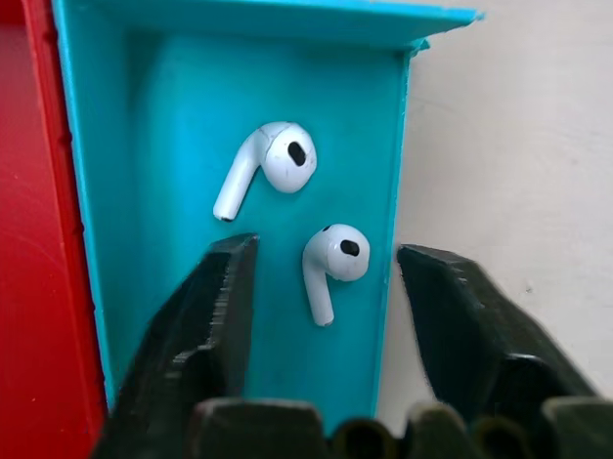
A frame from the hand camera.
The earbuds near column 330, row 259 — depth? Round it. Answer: Approx. 0.10 m.
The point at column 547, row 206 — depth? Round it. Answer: Approx. 0.12 m.
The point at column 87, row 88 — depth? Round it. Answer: Approx. 0.08 m.
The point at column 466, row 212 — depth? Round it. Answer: Approx. 0.11 m.
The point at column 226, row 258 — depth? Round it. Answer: Approx. 0.09 m.
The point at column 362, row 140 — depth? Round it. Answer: Approx. 0.11 m.
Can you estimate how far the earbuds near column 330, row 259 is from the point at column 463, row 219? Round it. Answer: Approx. 0.04 m.
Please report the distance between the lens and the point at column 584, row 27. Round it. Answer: Approx. 0.11 m.
